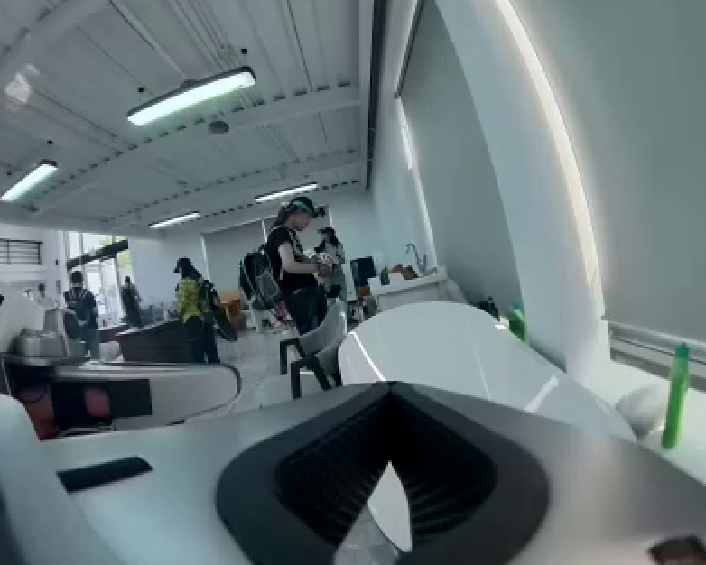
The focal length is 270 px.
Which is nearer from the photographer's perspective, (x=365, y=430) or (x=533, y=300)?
(x=365, y=430)

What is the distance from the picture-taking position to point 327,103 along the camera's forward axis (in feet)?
8.471

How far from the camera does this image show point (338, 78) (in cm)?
237.1

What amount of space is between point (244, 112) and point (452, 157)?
2380 millimetres

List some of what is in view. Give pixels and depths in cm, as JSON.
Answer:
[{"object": "tub", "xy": [441, 340], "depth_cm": 127.9}]

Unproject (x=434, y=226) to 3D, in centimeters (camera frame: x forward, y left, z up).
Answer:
(218.3, -67.9, 46.7)

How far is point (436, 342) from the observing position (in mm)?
1286

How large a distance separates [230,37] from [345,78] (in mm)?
1228

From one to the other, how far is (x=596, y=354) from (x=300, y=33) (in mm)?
2770

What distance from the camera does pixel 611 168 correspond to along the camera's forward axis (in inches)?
19.37

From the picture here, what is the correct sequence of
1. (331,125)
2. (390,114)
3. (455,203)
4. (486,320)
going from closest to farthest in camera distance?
(486,320) → (455,203) → (390,114) → (331,125)

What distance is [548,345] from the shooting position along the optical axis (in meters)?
0.748

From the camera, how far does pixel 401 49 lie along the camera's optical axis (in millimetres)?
1665

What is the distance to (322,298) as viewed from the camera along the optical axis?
6.043ft

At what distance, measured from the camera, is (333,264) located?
1.880 metres

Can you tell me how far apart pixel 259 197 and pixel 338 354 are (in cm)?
368.5

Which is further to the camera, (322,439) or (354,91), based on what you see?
(354,91)

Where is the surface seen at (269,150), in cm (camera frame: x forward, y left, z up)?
(352.2, 120.0, 181.1)
